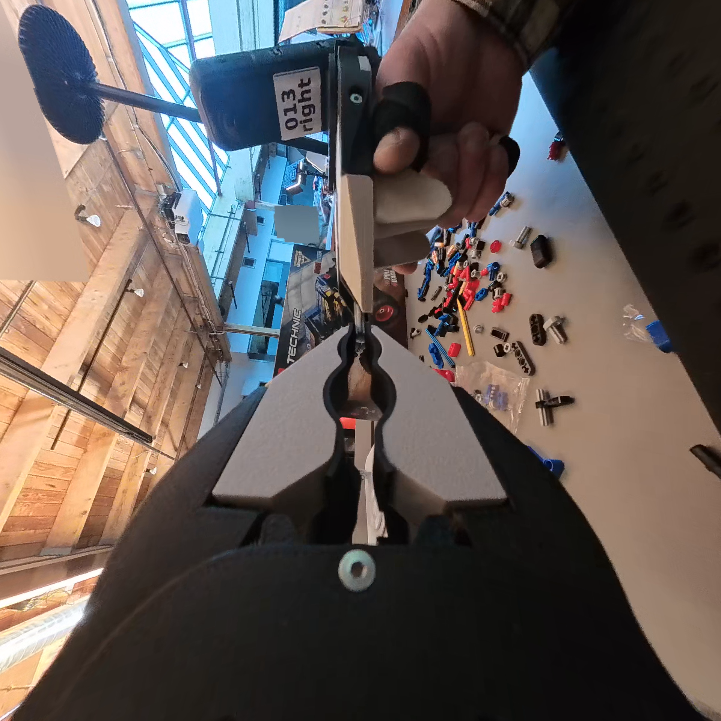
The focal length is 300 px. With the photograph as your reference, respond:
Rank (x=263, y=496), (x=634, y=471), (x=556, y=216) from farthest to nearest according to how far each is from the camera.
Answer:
(x=556, y=216) > (x=634, y=471) > (x=263, y=496)

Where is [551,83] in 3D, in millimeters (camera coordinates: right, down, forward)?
(127, -184, 201)

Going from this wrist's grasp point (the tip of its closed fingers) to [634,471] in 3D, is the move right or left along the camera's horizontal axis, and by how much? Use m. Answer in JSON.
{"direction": "right", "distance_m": 0.128}

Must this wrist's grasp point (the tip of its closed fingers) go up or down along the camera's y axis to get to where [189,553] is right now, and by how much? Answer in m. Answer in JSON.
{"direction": "down", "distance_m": 0.050}

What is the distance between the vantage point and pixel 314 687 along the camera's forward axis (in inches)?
1.51

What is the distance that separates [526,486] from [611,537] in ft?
0.436

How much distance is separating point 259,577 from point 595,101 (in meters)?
0.254

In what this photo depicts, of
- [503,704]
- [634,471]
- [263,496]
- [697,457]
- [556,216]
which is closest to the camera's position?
[503,704]

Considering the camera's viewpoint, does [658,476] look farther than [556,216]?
No

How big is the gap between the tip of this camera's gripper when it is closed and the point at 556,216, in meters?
0.166

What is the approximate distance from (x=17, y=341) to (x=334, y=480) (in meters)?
4.239

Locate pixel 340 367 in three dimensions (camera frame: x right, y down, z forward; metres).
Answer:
(-0.007, 0.003, 0.104)

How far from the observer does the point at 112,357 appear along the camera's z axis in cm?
429.5

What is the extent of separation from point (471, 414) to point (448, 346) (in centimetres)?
26.1

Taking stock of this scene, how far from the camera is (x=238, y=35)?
4916 millimetres

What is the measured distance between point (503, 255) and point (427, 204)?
0.137 meters

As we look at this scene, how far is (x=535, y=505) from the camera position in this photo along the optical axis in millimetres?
62

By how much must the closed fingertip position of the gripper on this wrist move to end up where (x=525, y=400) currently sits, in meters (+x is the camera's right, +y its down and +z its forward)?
(0.117, 0.043, 0.062)

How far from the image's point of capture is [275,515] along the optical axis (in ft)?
0.198

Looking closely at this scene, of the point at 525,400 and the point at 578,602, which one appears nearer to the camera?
the point at 578,602

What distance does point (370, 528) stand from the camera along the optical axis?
0.509 metres

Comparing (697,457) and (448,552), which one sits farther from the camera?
(697,457)

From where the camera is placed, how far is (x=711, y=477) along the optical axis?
0.116m

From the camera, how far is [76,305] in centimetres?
347.9

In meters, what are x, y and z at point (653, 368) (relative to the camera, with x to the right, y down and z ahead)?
(0.135, 0.004, 0.139)

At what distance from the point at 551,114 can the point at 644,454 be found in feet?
0.711

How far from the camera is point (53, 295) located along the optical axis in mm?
3178
